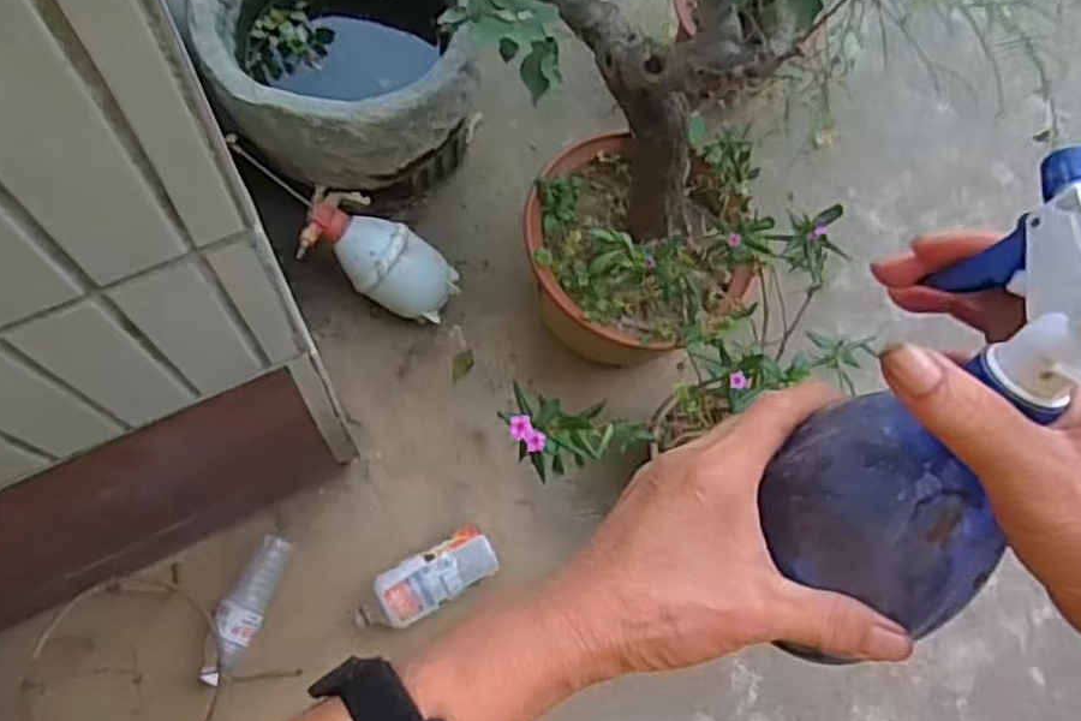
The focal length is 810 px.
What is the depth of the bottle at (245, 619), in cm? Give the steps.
Endpoints: (285, 537), (201, 681)
Real size ≈ 24.9 cm
Size in pixels = √((285 - 201)² + (681 - 537)²) = 167 px
Depth = focal length × real size / size in pixels = 810 × 24.9 / 167 = 120.8 cm
